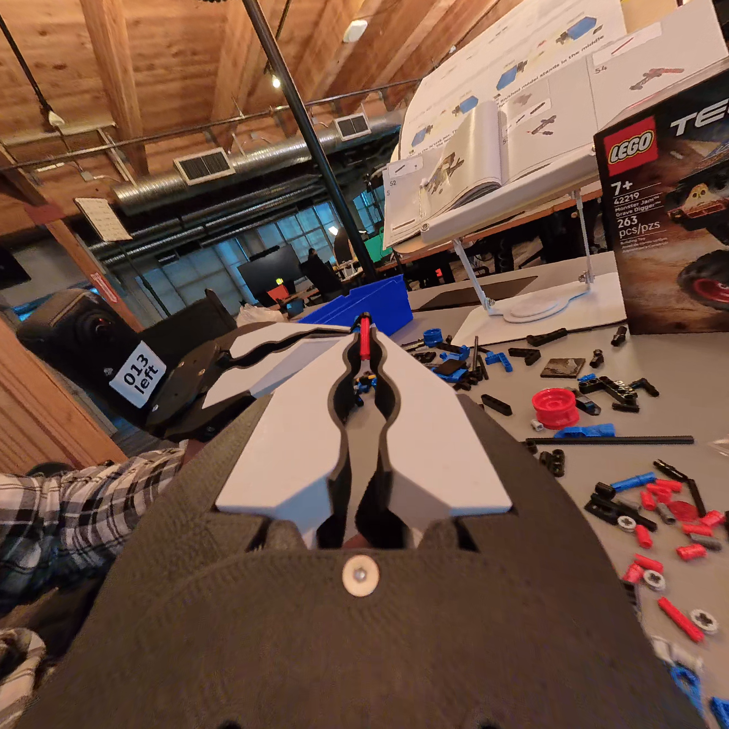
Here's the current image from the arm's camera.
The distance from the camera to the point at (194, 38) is 3132 millimeters.
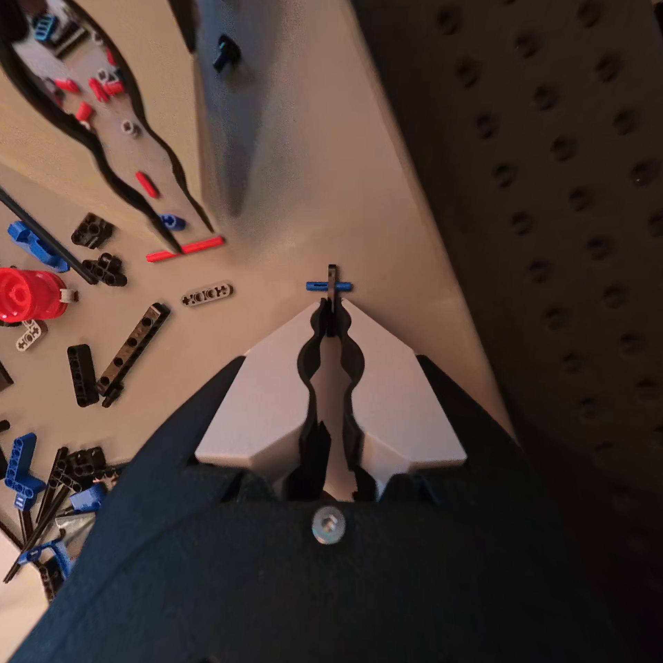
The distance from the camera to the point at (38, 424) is 189 millimeters.
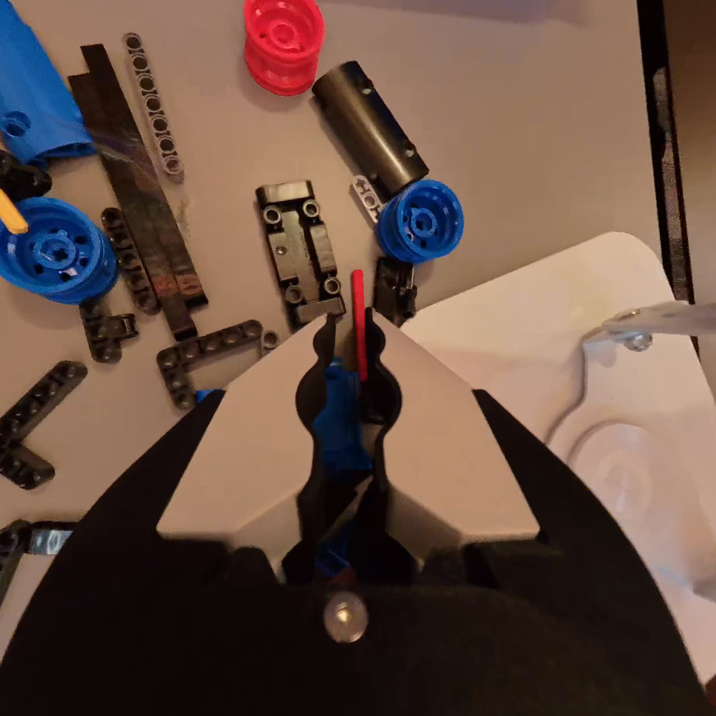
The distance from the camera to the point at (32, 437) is 129 millimeters.
